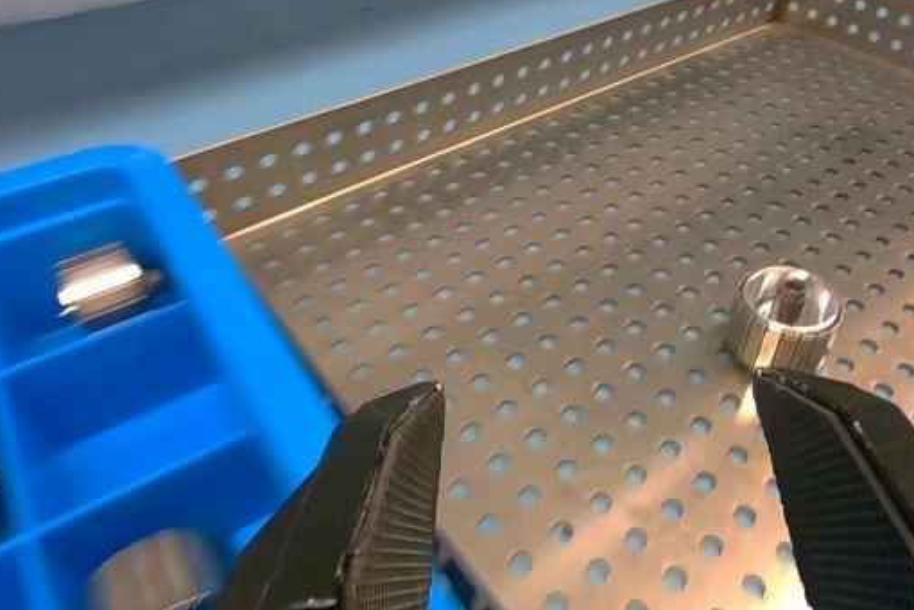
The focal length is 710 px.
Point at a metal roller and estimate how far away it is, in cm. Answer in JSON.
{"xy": [785, 307], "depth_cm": 25.8}
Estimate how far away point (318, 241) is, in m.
0.30
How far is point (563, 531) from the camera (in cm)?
20.3
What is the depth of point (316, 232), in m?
0.30
